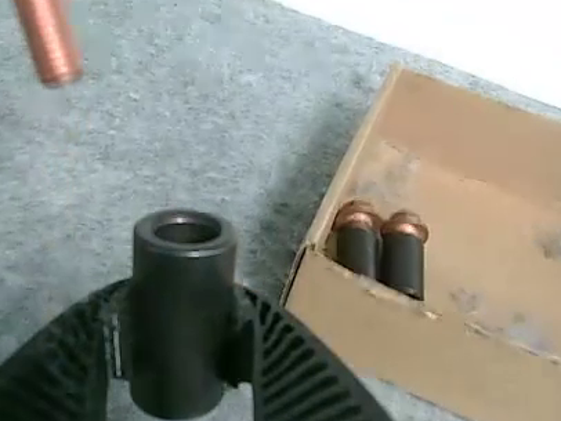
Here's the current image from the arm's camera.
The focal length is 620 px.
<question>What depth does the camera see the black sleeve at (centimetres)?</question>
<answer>Looks like 10.3 cm.</answer>
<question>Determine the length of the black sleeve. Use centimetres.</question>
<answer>Around 3.8 cm long.</answer>
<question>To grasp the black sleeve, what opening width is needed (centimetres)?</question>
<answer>The black sleeve: about 2.2 cm.</answer>
